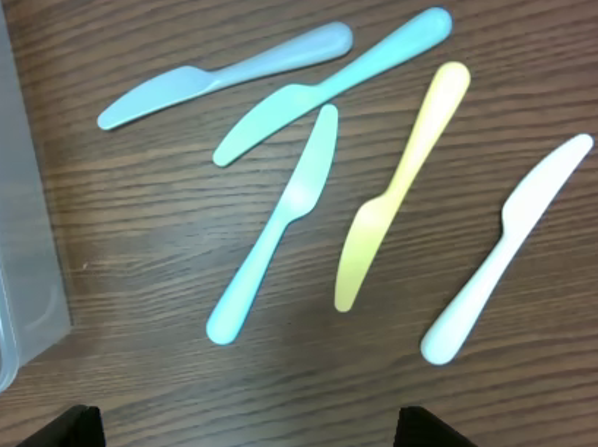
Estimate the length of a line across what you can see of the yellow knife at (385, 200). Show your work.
Actual size ≈ 16.7 cm
Edge pixels: (335, 296), (458, 64)
Apparent size = √((458 − 335)² + (296 − 64)²) = 263 px
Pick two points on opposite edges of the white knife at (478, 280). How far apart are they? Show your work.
Actual size ≈ 16.8 cm
Edge pixels: (427, 360), (572, 139)
Apparent size = √((572 − 427)² + (360 − 139)²) = 264 px
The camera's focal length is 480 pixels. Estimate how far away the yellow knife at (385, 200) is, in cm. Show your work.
Distance from the camera = focal length × actual size ÷ apparent size = 480 × 16.7 ÷ 263 = 30.5 cm
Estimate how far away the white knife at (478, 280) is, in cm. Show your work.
Distance from the camera = focal length × actual size ÷ apparent size = 480 × 16.8 ÷ 264 = 30.5 cm
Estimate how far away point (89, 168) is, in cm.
32.5
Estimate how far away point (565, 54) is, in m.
0.298
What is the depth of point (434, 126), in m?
0.301
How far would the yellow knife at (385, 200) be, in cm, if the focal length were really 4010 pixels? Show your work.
Distance from the camera = focal length × actual size ÷ apparent size = 4010 × 16.7 ÷ 263 = 254.6 cm
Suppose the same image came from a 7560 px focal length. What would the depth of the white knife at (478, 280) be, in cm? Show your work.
Distance from the camera = focal length × actual size ÷ apparent size = 7560 × 16.8 ÷ 264 = 481.1 cm
